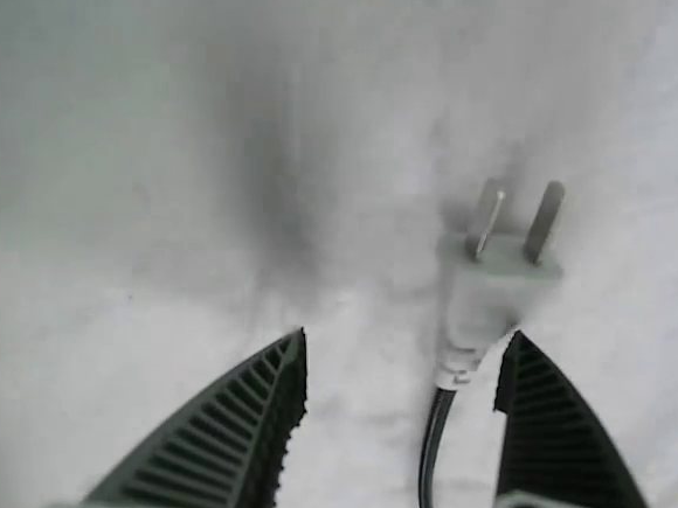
1. Please tell me the depth of pixel x=388, y=408 as seen from the camera.
A. 14.2 cm
B. 6.8 cm
C. 9.8 cm
A
2. Has the loose plug at x=496, y=276 got more than 20 cm of space between it and the camera?
A. No
B. Yes
A
3. How far does the camera sit from pixel x=309, y=8?
A. 9.3 cm
B. 5.3 cm
C. 29.0 cm
D. 16.4 cm
A
4. Along the camera's viewing axis, how much farther is pixel x=437, y=439 than pixel x=435, y=23?
A. 10.6 cm
B. 5.4 cm
B
5. Report the depth value at pixel x=216, y=464.
A. 9.0 cm
B. 4.7 cm
A
6. What's the 3D distance the loose plug at x=496, y=276 to pixel x=209, y=431?
A. 6.3 cm
B. 13.1 cm
C. 3.1 cm
A
7. What's the depth to pixel x=189, y=36?
A. 9.6 cm
B. 31.5 cm
C. 21.2 cm
D. 14.3 cm
A
8. Based on this photo, what's the distance between pixel x=435, y=23 and pixel x=216, y=464?
A. 16.7 cm
B. 8.4 cm
C. 65.5 cm
D. 33.1 cm
B
